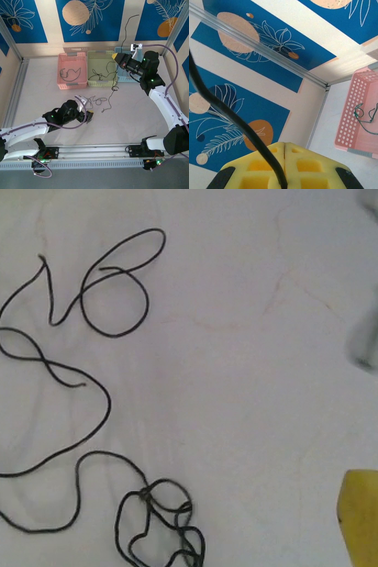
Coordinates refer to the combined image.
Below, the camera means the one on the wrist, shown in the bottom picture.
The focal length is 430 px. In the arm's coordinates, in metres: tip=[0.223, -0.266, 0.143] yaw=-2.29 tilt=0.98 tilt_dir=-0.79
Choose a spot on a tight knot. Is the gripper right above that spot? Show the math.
Tight knot: pixel (164, 542)
Spot straight below the gripper: (134, 542)
Error right in the picture ≈ 0.014 m
Error up in the picture ≈ 0.000 m
Picture right, in the arm's axes = (cos(yaw), sin(yaw)) = (cos(-2.29), sin(-2.29)) = (-0.659, -0.752)
Picture up, in the arm's axes = (-sin(yaw), cos(yaw)) = (0.752, -0.659)
Move = error right * picture right + error up * picture up = 0.014 * (-0.659, -0.752) + 0.000 * (0.752, -0.659) = (-0.009, -0.011) m
Goal = tip + move = (0.223, -0.266) + (-0.009, -0.011) = (0.214, -0.277) m
Length of the move = sqrt((-0.009)^2 + (-0.011)^2) = 0.014 m
Lined up (within 0.02 m)? 0.014 < 0.02, so yes
